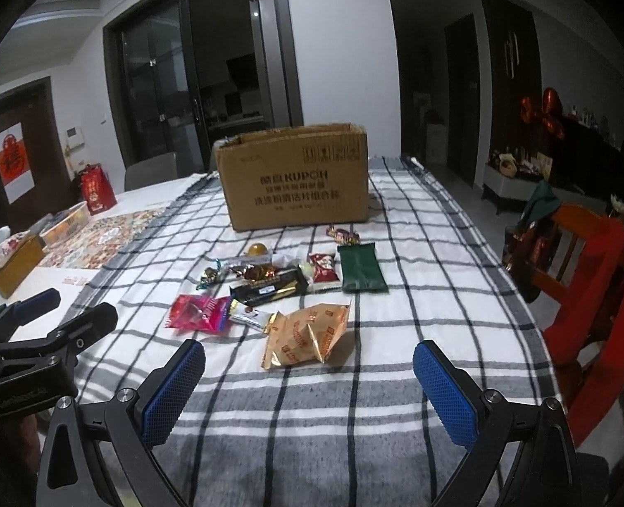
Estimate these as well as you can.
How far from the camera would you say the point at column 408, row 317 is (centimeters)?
24.6 cm

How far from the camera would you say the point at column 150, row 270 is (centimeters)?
36.7 cm

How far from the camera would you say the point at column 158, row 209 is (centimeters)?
62.4 cm

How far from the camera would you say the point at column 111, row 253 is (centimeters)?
45.0 cm

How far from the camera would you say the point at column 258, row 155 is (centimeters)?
35.2 cm

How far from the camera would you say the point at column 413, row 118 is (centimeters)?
312.2 cm

